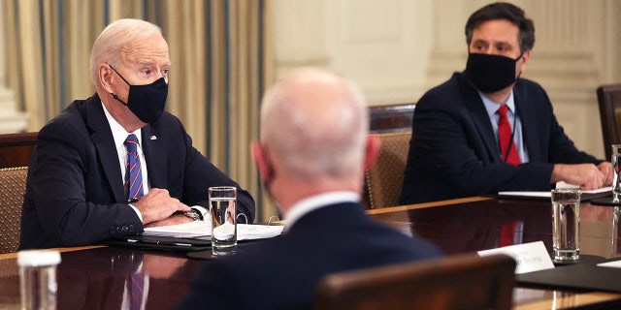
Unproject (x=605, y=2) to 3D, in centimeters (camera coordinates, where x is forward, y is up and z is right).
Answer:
(1120, 89, 171)

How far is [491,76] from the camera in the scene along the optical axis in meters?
7.87

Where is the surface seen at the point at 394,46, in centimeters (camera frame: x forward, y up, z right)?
(1157, 65, 50)

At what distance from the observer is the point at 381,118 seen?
7949mm

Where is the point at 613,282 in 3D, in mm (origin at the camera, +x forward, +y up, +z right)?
(4018, -265, 631)

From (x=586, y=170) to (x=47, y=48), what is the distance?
2.82 meters

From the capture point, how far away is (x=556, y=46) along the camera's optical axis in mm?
11411

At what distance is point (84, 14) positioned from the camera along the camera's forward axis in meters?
9.01

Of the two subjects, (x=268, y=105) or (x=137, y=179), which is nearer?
(x=268, y=105)

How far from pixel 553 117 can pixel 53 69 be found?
2.32 metres

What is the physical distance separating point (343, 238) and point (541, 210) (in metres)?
3.77

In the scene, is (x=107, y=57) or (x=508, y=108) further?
(x=508, y=108)

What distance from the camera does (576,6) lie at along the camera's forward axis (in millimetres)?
11257

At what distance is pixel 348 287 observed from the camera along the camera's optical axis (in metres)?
2.17

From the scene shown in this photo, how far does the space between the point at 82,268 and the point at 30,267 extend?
1.39 meters

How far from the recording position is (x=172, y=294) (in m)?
3.98

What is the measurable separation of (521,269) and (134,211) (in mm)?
1531

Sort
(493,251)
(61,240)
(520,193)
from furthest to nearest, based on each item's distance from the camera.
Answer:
1. (520,193)
2. (61,240)
3. (493,251)

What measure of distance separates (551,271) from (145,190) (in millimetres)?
2169

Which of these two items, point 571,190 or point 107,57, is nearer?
point 571,190

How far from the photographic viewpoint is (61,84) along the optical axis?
8.99 metres

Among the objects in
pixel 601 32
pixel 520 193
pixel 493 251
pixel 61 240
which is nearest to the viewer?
pixel 493 251

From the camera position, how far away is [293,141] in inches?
97.4
